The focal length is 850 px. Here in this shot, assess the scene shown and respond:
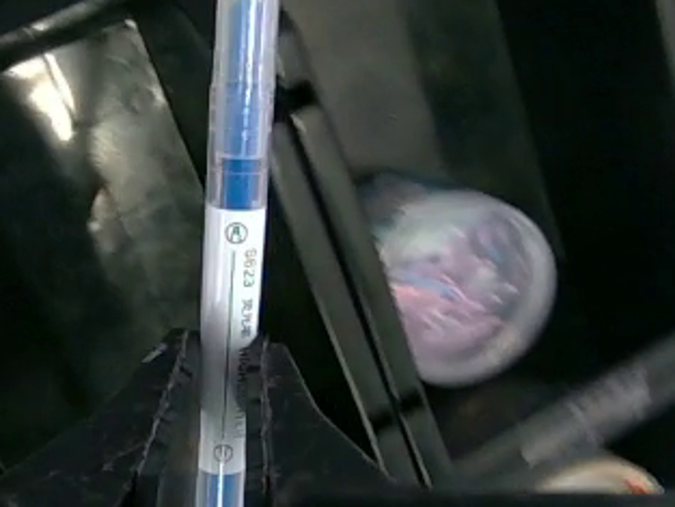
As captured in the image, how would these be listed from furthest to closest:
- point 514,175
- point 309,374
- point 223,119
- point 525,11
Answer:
point 514,175
point 525,11
point 309,374
point 223,119

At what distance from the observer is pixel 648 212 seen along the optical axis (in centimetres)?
27.9

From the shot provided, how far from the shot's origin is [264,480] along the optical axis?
0.269 ft

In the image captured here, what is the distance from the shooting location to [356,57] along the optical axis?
11.42 inches

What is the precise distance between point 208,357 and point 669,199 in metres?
0.19

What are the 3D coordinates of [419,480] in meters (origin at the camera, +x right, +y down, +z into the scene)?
(0.022, 0.063, 0.237)

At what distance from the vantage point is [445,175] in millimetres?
312

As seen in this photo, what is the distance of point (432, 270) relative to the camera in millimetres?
261

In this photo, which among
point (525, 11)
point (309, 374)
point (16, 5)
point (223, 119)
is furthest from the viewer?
point (525, 11)

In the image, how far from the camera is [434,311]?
0.867 feet

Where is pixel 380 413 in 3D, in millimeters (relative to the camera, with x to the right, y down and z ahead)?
(11, 43, 228)

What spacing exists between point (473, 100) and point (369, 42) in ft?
0.15

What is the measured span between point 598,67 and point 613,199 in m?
0.05

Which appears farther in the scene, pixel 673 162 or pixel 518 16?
pixel 518 16

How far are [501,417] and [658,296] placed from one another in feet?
0.25

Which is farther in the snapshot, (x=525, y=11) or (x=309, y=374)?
(x=525, y=11)

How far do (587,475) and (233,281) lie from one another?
0.22 meters

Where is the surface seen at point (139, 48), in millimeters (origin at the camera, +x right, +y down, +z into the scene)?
(-62, -63, 258)

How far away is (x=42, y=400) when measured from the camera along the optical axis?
267 mm

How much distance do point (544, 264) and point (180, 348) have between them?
0.533 ft

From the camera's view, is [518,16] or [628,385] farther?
[518,16]

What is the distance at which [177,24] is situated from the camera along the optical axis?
0.700ft

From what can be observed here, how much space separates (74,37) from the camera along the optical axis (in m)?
0.24
